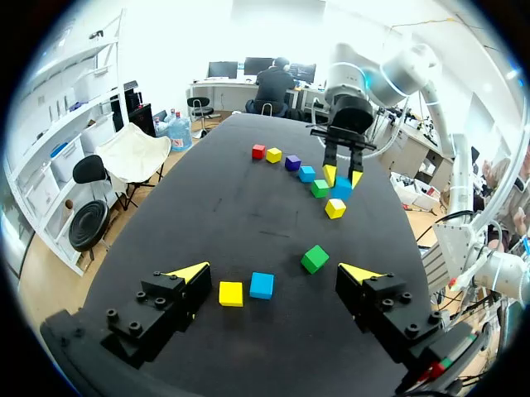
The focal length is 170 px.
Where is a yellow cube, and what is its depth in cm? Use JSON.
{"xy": [335, 207], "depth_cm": 34.3}
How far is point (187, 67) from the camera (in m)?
1.96
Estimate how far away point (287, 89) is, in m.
1.99
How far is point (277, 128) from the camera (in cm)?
68.7
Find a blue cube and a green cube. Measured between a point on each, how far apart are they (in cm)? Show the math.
Blue cube: at (262, 283), depth ~ 22.1 cm
Green cube: at (315, 256), depth ~ 26.0 cm
Offset in the image plane ~ 8.6 cm
Depth offset = 26.0 - 22.1 = 3.9 cm
Total distance = sqrt(offset in the image plane**2 + depth offset**2) = sqrt(8.6**2 + 3.9**2) = 9.4 cm
